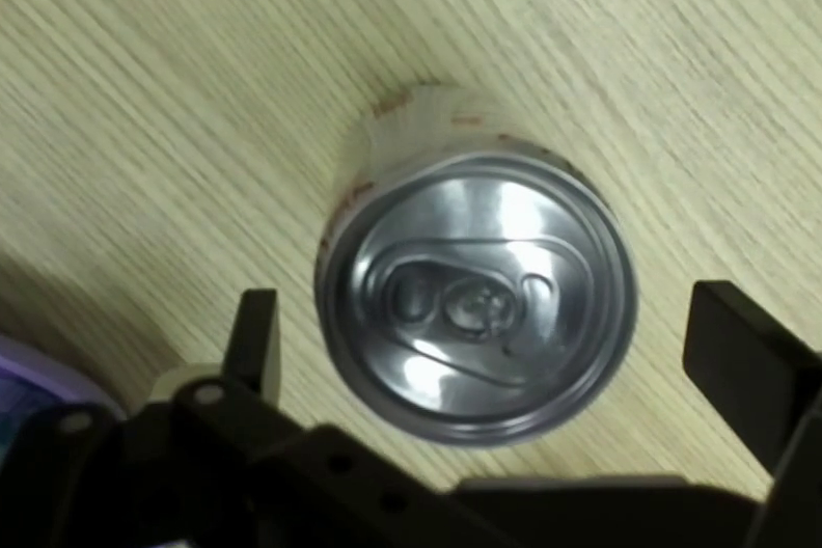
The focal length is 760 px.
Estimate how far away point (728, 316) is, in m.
0.14
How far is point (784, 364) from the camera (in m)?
0.12
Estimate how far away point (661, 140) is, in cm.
22.3
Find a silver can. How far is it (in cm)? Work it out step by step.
Pixel: (480, 291)
Edge pixels: (363, 401), (561, 158)
Span in the image = sqrt((561 - 363)^2 + (401 - 158)^2) = 313 px
Real span: about 5.5 cm
Distance from the camera = focal length * real span / span in the image = 760 * 5.5 / 313 = 13.4 cm
